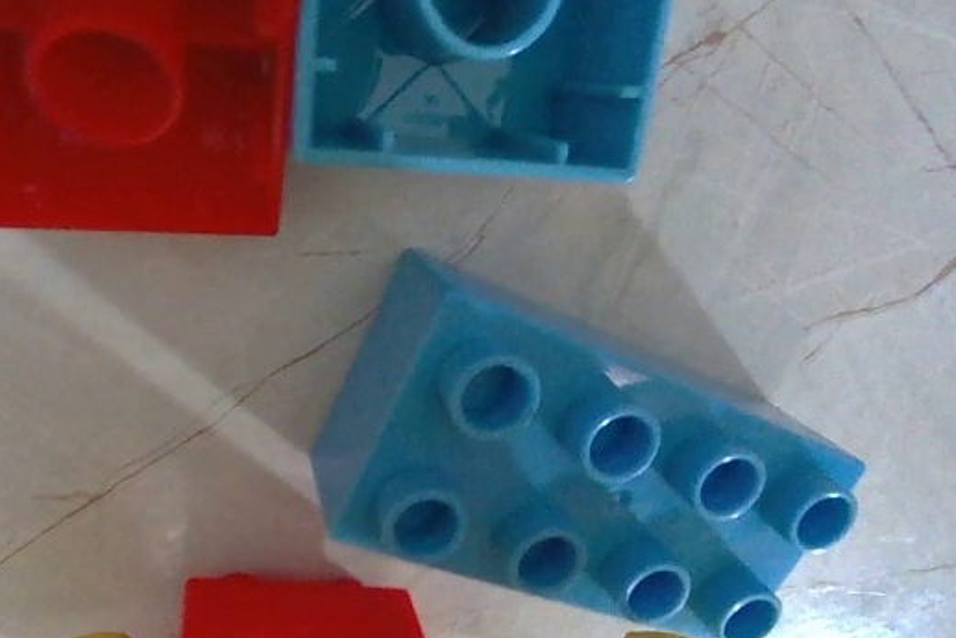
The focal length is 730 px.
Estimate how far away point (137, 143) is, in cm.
6.6
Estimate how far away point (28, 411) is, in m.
0.089
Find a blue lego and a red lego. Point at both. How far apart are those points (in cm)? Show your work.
Blue lego: at (503, 444), depth ≈ 8.0 cm
Red lego: at (97, 89), depth ≈ 6.3 cm
Gap in the image plane ≈ 5.0 cm
Depth gap = 8.0 - 6.3 = 1.7 cm
Distance = sqrt(gap in the image plane^2 + depth gap^2) = sqrt(5.0^2 + 1.7^2) = 5.3 cm
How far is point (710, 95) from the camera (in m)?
0.088
